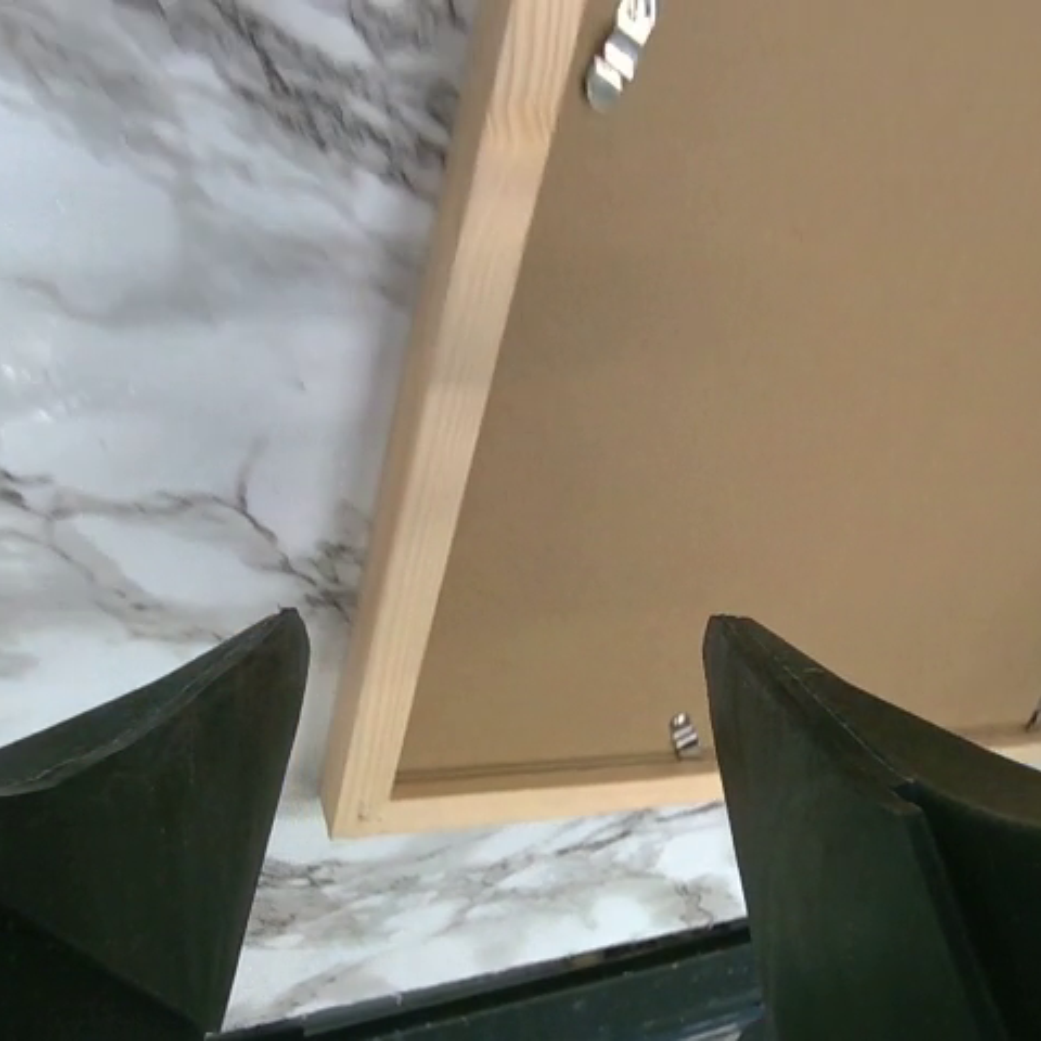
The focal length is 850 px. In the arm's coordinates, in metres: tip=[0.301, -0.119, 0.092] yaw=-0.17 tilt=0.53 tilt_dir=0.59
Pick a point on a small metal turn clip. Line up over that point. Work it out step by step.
Small metal turn clip: pixel (617, 63)
Where the gripper would land: (416, 488)
Offset right in the image ≈ 0.052 m
Offset up in the image ≈ 0.087 m
Image right, in the arm's axes = (cos(yaw), sin(yaw)) = (cos(-0.17), sin(-0.17)) = (0.986, -0.169)
Image up, in the arm's axes = (-sin(yaw), cos(yaw)) = (0.169, 0.986)
Move = offset right × image right + offset up × image up = 0.052 × (0.986, -0.169) + 0.087 × (0.169, 0.986) = (0.066, 0.077) m
Goal = tip + move = (0.301, -0.119) + (0.066, 0.077) = (0.367, -0.042) m
Distance to move = √(0.066² + 0.077²) = 0.101 m
Lined up to begin with (within 0.02 m)? 0.101 ≥ 0.02, so no
